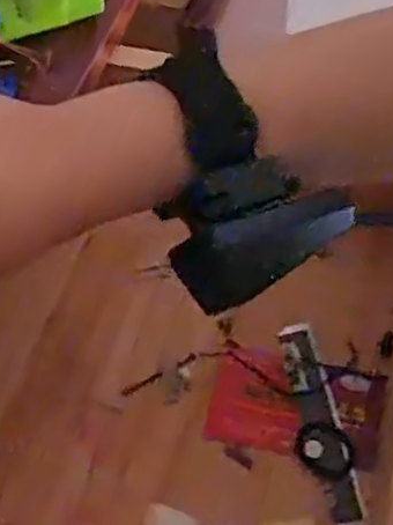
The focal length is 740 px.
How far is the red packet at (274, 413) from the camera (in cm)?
39.6
